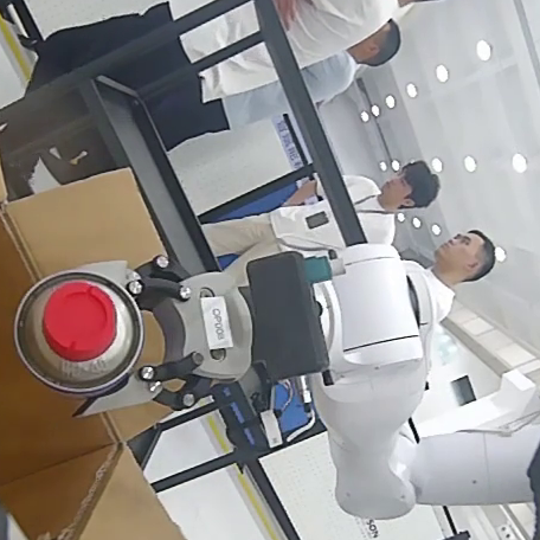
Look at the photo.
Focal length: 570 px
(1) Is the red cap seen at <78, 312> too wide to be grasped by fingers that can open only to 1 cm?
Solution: Yep
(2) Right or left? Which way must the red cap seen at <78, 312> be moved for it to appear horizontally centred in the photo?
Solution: Right
